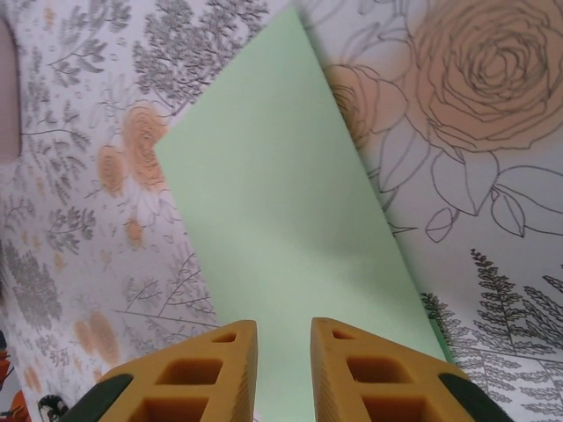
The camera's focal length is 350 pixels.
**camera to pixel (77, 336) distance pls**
roughly 299 mm

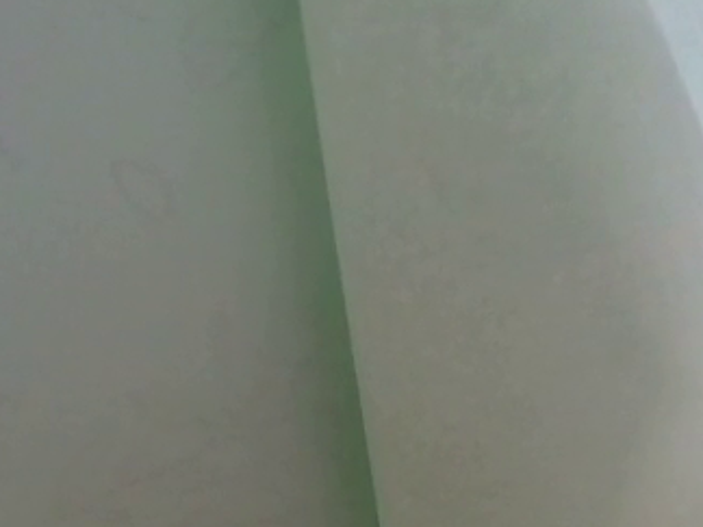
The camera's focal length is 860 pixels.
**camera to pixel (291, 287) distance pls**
roughly 80 mm

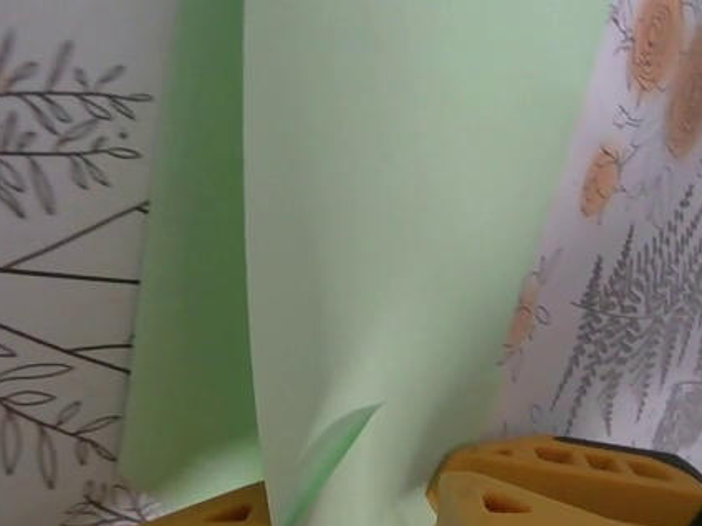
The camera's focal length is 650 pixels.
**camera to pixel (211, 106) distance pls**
roughly 83 mm

